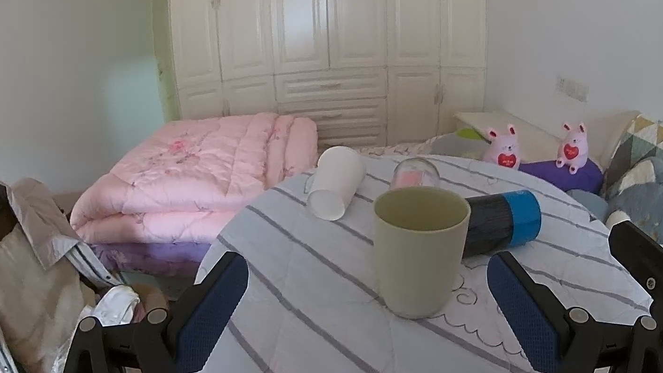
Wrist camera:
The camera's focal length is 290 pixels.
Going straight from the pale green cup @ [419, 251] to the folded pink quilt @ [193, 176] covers 34.5 in.
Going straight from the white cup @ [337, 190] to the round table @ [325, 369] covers 8.6 in.
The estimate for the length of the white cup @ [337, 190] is 4.3 in.
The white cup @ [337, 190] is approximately 2.5 in in width.
